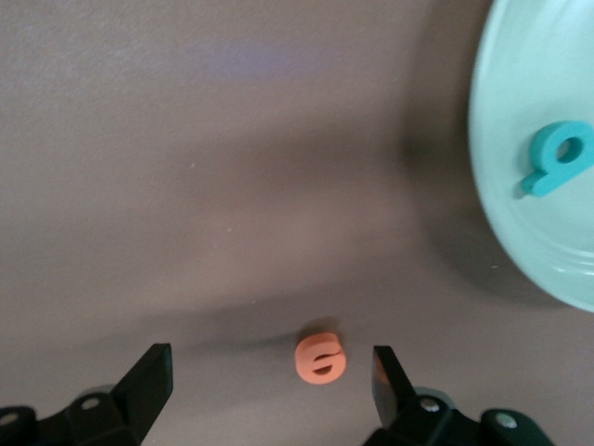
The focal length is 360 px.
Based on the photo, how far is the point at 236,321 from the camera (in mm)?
179

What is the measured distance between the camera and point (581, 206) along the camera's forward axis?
0.167m

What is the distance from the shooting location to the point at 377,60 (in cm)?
14.5

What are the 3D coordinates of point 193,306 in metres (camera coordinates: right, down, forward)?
(-0.051, 0.040, 0.174)

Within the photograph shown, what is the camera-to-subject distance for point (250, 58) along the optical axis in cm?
14.1

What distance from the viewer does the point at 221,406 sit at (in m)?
0.195

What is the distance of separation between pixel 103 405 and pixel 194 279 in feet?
0.230

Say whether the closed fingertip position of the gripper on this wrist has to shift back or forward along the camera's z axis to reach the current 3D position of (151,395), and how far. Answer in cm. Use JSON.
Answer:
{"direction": "back", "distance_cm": 3.5}

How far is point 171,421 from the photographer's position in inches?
7.71

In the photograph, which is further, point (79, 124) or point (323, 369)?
point (323, 369)

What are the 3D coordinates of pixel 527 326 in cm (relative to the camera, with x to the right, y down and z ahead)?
(12.4, 5.5, 19.3)

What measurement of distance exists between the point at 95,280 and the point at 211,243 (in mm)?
57

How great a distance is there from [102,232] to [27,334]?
0.220ft

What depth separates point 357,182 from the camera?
0.161m

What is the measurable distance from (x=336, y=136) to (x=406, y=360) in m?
0.126

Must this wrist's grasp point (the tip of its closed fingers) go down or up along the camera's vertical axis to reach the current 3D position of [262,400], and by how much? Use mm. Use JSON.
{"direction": "down", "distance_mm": 37}

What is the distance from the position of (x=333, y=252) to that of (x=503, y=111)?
0.094 meters

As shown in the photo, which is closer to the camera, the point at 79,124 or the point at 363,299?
the point at 79,124

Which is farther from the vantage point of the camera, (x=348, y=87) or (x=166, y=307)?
(x=166, y=307)

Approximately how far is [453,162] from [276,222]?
0.276 feet

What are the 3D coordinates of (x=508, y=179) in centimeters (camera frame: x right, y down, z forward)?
(9.2, -2.0, 15.7)

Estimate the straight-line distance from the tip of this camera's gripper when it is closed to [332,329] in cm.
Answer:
3.6

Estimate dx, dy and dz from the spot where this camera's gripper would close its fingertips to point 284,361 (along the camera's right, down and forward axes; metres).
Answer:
(0.003, 0.013, 0.026)

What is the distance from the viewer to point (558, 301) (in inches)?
7.47

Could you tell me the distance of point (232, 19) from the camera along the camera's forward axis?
137 millimetres
